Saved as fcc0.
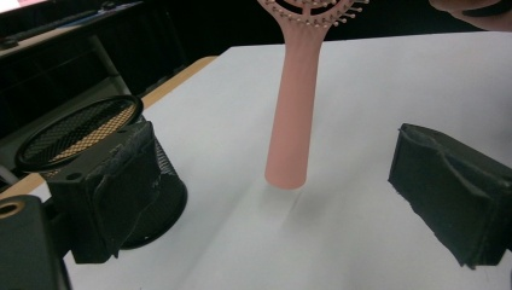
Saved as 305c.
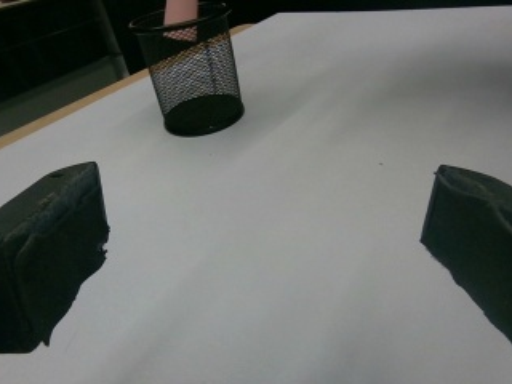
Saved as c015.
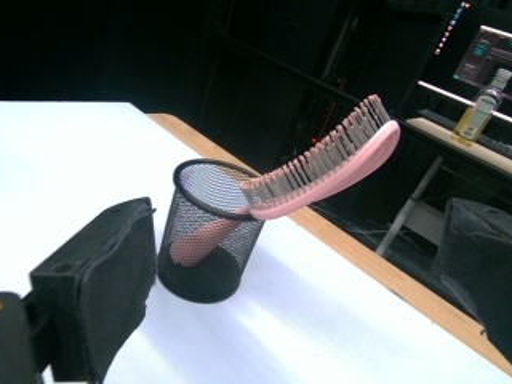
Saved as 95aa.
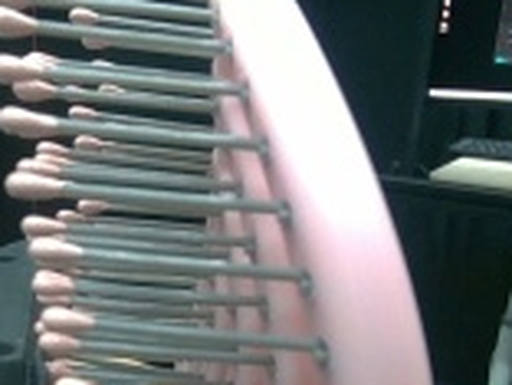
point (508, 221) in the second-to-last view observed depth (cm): 7.8
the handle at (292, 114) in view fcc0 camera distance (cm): 16.5
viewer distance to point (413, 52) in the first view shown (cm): 37.3
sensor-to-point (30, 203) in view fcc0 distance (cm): 6.1
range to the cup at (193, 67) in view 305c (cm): 29.1
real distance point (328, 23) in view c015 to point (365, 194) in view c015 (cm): 83.1
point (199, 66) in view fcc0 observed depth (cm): 62.0
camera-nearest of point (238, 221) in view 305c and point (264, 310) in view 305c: point (264, 310) in view 305c
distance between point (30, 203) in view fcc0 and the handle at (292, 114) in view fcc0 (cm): 13.3
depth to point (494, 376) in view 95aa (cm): 167.5
